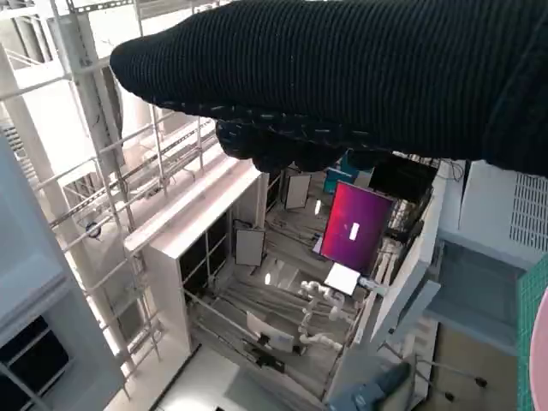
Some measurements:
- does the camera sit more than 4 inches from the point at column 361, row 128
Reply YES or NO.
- NO.
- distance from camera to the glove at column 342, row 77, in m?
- ~0.065 meters.
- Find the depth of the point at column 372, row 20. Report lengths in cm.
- ~6.2 centimeters.
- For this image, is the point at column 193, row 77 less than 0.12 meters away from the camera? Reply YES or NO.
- YES.
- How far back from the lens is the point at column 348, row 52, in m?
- ~0.063 meters.
